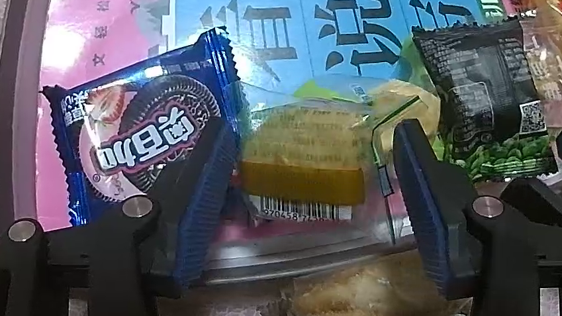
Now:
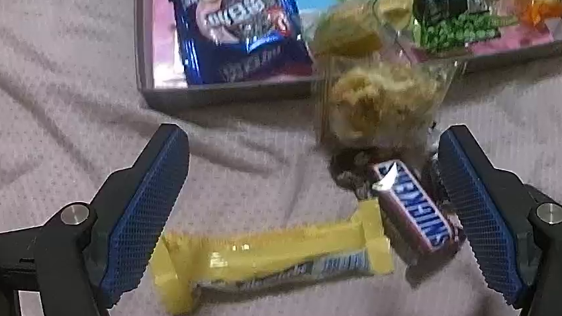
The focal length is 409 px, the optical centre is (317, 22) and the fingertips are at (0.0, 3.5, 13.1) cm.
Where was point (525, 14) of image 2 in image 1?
out of view
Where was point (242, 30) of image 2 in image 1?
[153, 175]
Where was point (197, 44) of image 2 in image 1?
[82, 193]
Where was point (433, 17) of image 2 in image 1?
[468, 139]
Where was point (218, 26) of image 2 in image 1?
[112, 170]
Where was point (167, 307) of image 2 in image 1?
out of view
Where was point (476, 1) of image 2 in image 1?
[534, 119]
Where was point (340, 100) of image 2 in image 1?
out of view
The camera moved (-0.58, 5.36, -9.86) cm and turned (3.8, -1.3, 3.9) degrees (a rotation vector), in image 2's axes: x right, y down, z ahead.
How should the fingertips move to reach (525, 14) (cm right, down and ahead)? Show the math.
Match in image 1: out of view, so can't triangulate
Depth ≈ 26.0 cm
Right of the camera ≈ 14.5 cm
Down from the camera ≈ -0.5 cm
Offset = (right, down, depth) - fingertips = (14.5, -0.5, 26.0) - (0.0, 3.5, 13.1) = (14.5, -4.0, 12.9) cm
Between the fingers? no
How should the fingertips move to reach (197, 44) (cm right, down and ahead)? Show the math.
Match in image 1: (82, 193)
Lens distortion: too large to triangulate
Depth ≈ 20.1 cm
Right of the camera ≈ -6.1 cm
Down from the camera ≈ 1.1 cm
Offset = (right, down, depth) - fingertips = (-6.1, 1.1, 20.1) - (0.0, 3.5, 13.1) = (-6.1, -2.4, 7.0) cm
Between the fingers? no
